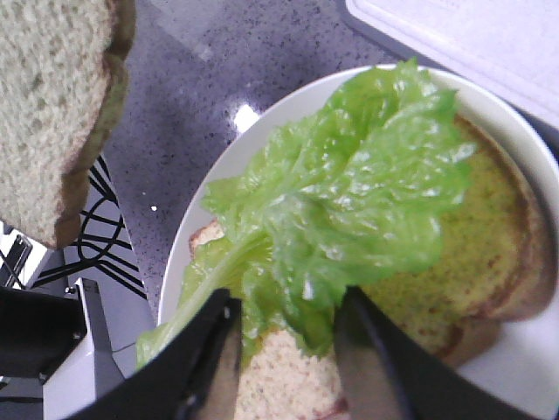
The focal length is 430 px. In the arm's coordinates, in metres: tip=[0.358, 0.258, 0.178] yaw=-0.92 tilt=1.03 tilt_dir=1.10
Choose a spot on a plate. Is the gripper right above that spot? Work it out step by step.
Plate: pixel (522, 359)
Where the gripper would land: (288, 318)
Error right in the picture ≈ 0.045 m
Error up in the picture ≈ -0.008 m
Picture right, in the arm's axes = (cos(yaw), sin(yaw)) = (cos(-0.92), sin(-0.92)) = (0.606, -0.796)
Picture up, in the arm's axes = (-sin(yaw), cos(yaw)) = (0.796, 0.606)
Move = error right × picture right + error up × picture up = 0.045 × (0.606, -0.796) + (-0.008) × (0.796, 0.606) = (0.021, -0.041) m
New position = tip + move = (0.358, 0.258) + (0.021, -0.041) = (0.379, 0.217) m
Length of the move = √(0.021² + (-0.041)²) = 0.046 m
Lined up (within 0.02 m)? 0.046 ≥ 0.02, so no
